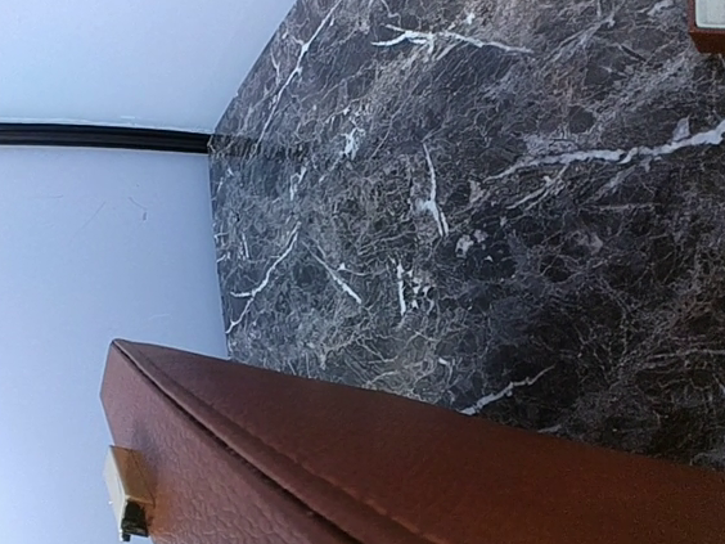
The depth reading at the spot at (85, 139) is 64.4 centimeters.
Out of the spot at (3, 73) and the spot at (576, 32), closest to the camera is the spot at (576, 32).
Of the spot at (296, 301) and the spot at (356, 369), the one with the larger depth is the spot at (296, 301).
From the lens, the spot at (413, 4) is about 31.3 centimeters away.
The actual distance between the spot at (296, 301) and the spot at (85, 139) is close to 52.1 centimeters.
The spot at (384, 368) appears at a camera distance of 35.5 centimeters.
